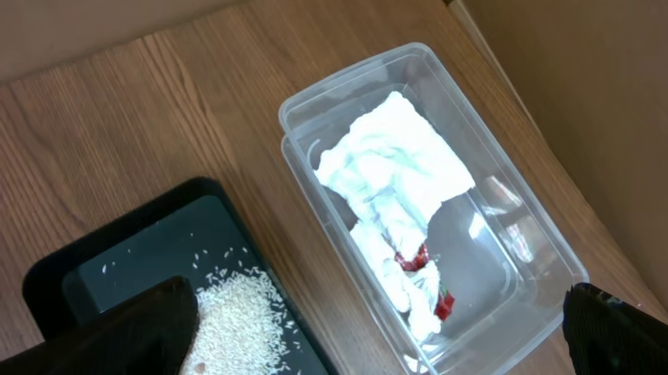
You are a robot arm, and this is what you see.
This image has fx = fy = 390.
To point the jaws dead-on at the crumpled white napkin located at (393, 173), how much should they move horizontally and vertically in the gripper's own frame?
0.011 meters to the right, then 0.135 meters down.
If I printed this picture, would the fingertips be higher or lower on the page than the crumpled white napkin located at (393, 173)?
Lower.
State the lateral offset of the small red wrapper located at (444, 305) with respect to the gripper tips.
0.067 meters to the right.
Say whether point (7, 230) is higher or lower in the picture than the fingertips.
Higher.
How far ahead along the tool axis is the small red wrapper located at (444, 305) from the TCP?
Approximately 0.242 meters.
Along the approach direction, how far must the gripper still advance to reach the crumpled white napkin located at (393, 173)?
Approximately 0.323 meters.
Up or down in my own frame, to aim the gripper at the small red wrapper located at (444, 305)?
Down.
